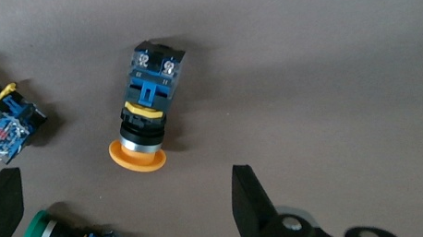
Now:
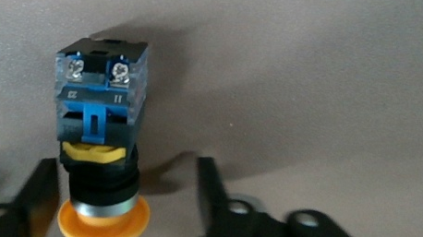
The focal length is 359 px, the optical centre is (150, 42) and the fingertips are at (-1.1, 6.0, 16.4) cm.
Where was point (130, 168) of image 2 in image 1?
[162, 125]
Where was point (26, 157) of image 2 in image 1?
[88, 109]
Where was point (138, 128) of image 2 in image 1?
[170, 103]
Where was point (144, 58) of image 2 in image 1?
[183, 60]
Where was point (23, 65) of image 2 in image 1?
[101, 49]
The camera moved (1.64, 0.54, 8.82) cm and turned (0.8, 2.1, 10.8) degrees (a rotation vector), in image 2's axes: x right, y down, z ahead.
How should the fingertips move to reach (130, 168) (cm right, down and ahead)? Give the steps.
Same point in image 1: (162, 125)
Lens distortion: small
Without the rotation = (162, 125) rotated by (-0.8, -2.1, -10.8) degrees = (165, 128)
Parallax in y = 128 - 168 = -40 px
Pixels from centre = 128 - 42 = 86 px
Depth = (focal length · move down - pixels from centre · move ahead) / parallax = (359 · 0.54 - 86 · 8.82) / (-40) = (193.86 - 758.52) / (-40) = -564.66 / (-40) = 14.1 cm
Right of the camera = (x - centre x) · depth / focal length = (130 - 150) · 14.1 / 359 = -0.8 cm
Down from the camera = (y - centre y) · depth / focal length = (168 - 42) · 14.1 / 359 = 4.9 cm
From the fingertips = (right, down, depth) - fingertips = (-0.8, 4.9, 14.1) - (-1.1, 6.0, 16.4) = (0.3, -1.1, -2.3) cm
Between the fingers? maybe
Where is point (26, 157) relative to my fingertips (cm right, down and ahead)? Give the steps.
Same point in image 1: (88, 109)
Lens distortion: small
Without the rotation = (88, 109) rotated by (-0.8, -2.1, -10.8) degrees = (89, 126)
Parallax in x = 89 - 26 = 63 px
Pixels from centre = 89 - 150 = -61 px
Depth = (focal length · move right - pixels from centre · move ahead) / parallax = (359 · 1.64 - (-61) · 8.82) / 63 = (588.76 - (-538.02)) / 63 = 1126.78 / 63 = 17.9 cm
Right of the camera = (x - centre x) · depth / focal length = (26 - 150) · 17.9 / 359 = -6.2 cm
Down from the camera = (y - centre y) · depth / focal length = (157 - 42) · 17.9 / 359 = 5.7 cm
From the fingertips = (right, down, depth) - fingertips = (-6.2, 5.7, 17.9) - (-1.1, 6.0, 16.4) = (-5.1, -0.3, 1.5) cm
Between the fingers? no
